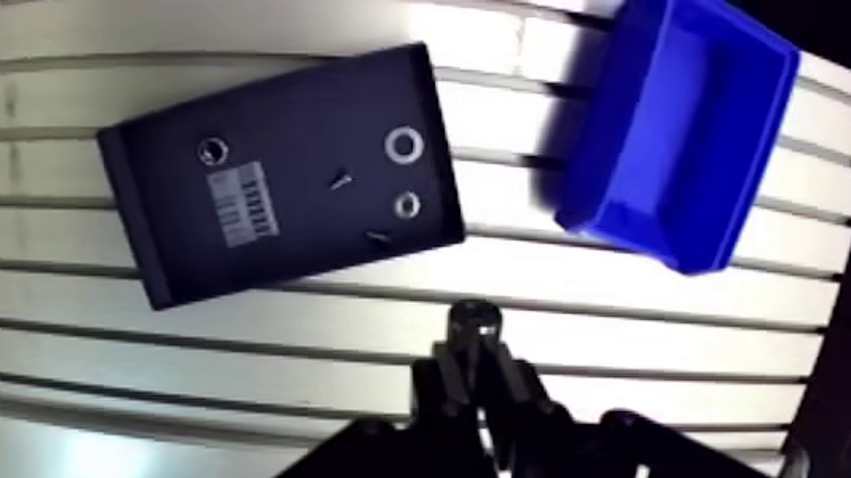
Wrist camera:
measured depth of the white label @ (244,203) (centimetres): 38.8
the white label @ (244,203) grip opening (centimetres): 3.8
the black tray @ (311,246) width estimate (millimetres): 129
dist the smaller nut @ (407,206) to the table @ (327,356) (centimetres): 12.5
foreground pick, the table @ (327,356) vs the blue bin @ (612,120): blue bin
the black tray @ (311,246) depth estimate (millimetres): 399
